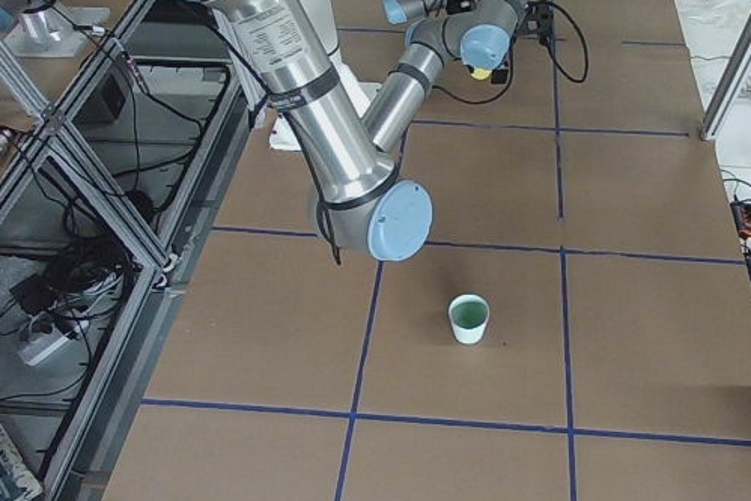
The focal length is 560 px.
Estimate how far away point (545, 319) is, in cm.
113.7
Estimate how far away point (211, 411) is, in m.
1.027
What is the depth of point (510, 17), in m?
0.937
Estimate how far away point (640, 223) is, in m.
1.284
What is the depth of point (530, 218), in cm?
129.2
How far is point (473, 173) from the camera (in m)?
1.374
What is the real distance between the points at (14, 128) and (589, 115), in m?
1.538
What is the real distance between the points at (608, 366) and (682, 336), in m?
0.171
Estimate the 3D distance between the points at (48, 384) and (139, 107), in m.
1.388
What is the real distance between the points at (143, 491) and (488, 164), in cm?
98.5
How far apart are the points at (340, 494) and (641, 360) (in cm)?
61.1
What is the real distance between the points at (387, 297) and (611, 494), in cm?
56.4
